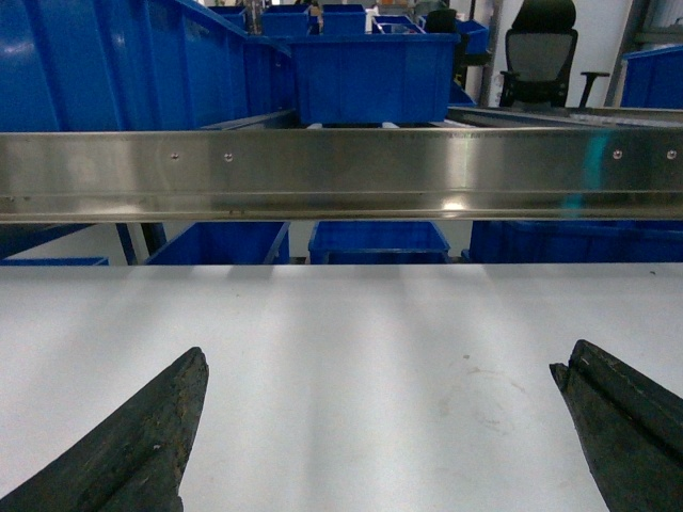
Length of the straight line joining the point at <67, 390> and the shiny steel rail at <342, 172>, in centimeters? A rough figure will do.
33 centimeters.
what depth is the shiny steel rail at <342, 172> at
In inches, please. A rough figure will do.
18 inches.
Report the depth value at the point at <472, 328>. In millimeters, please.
455 millimeters.
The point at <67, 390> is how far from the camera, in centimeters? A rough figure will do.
38 centimeters.
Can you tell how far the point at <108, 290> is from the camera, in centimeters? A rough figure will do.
51 centimeters.
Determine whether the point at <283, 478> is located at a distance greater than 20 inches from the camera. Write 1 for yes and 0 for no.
0
